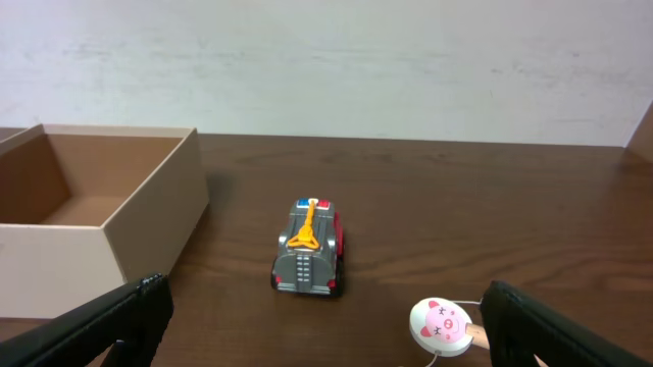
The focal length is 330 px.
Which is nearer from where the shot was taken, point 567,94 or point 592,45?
point 592,45

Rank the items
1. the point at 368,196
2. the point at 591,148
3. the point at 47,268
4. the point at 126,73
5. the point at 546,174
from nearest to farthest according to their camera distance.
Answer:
the point at 47,268, the point at 368,196, the point at 546,174, the point at 126,73, the point at 591,148

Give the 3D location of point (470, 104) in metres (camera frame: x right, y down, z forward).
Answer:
(0.263, -0.139, 0.588)

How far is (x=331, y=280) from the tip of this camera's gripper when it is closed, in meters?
0.198

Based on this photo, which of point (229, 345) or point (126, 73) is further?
point (126, 73)

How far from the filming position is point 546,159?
0.562m

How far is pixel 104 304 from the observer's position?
75 millimetres

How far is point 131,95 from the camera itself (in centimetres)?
58.6

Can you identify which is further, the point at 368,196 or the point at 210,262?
the point at 368,196

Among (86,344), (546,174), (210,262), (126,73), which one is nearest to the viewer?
(86,344)

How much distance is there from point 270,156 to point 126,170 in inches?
8.44

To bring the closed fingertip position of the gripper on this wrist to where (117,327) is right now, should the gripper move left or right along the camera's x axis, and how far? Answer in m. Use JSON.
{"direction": "left", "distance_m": 0.046}

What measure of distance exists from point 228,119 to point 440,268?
45.1cm

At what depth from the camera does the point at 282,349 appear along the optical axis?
25.9cm

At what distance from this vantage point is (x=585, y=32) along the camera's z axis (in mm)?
526

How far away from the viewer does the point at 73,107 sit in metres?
0.601

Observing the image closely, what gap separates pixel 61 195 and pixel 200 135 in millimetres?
259

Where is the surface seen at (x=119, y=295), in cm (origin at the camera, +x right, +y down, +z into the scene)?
(-4.9, 2.7, 8.0)

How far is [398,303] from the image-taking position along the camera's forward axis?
0.979ft

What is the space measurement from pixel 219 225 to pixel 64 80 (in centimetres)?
44.1

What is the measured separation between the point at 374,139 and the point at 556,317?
567mm

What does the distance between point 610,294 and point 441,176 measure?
242 mm

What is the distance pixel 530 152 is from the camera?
585 mm

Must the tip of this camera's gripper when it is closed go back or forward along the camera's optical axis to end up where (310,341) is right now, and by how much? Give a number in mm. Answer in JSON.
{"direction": "forward", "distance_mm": 171}

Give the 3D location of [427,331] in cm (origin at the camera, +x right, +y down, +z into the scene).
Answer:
(8.2, 11.8, 26.0)

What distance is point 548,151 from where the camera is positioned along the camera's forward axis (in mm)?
591

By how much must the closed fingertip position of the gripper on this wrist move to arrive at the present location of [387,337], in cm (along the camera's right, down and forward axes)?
(5.2, 9.2, 17.3)
